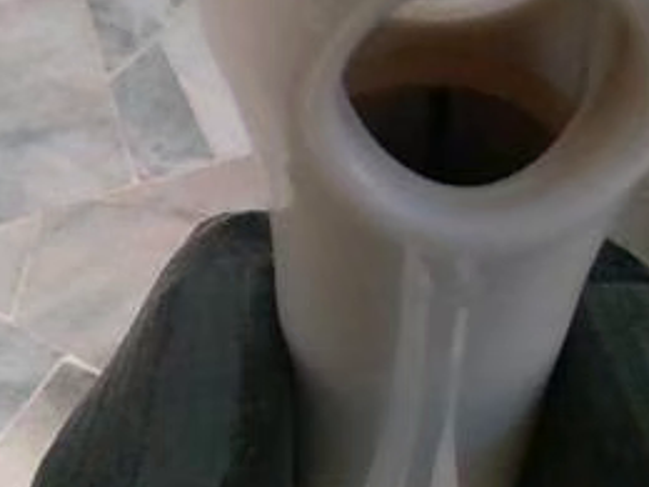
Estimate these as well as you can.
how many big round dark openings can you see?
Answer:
just one
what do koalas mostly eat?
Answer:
koalas mostly eat eucalyptus leaves.
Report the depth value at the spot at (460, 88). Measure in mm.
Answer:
66 millimetres
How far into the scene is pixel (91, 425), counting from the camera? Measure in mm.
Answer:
68 millimetres
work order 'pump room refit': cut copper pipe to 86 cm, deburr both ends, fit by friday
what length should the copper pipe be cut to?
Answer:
the copper pipe should be cut to 86 cm.
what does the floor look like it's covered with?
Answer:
greyish and pale tiles
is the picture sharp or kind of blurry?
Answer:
kind of blurry
